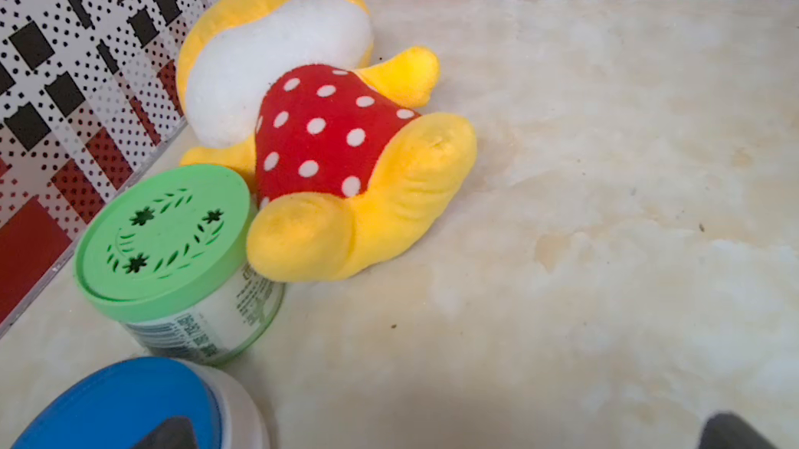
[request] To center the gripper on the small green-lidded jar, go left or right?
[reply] left
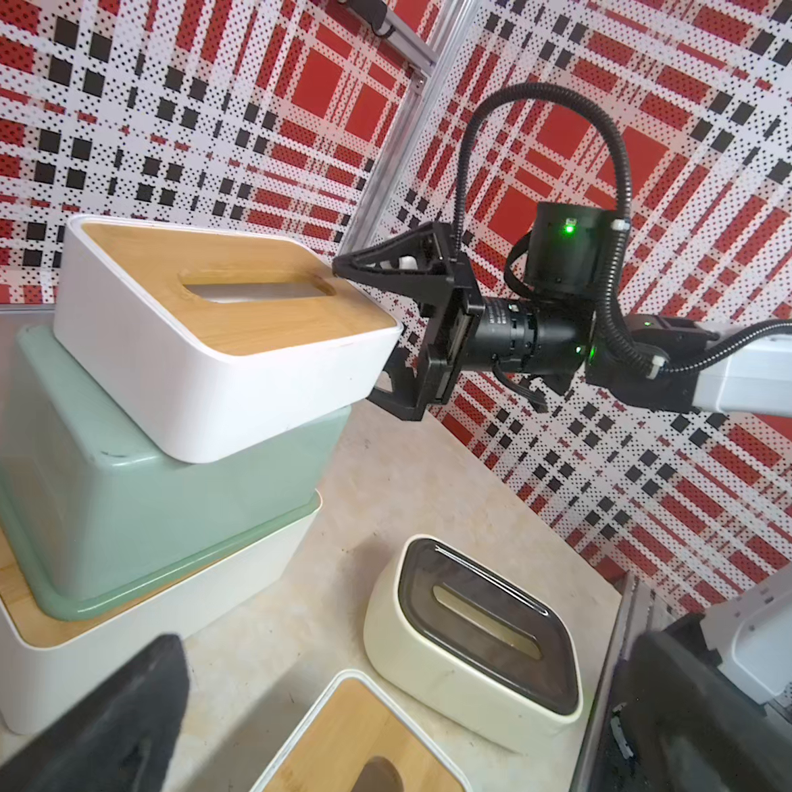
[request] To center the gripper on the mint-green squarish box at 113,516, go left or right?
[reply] left
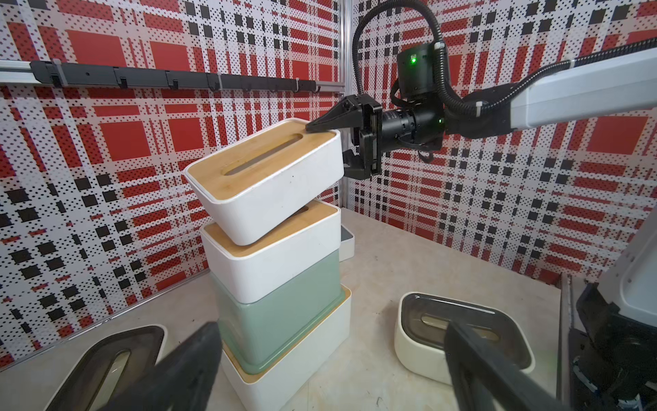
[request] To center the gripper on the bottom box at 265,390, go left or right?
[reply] left
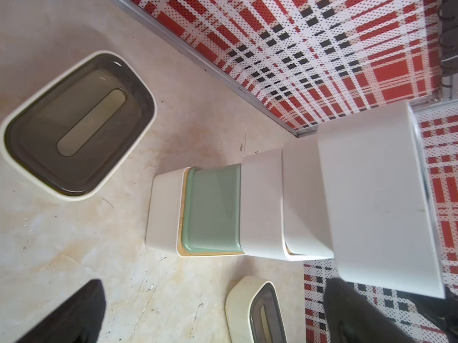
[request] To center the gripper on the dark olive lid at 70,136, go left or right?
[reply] left
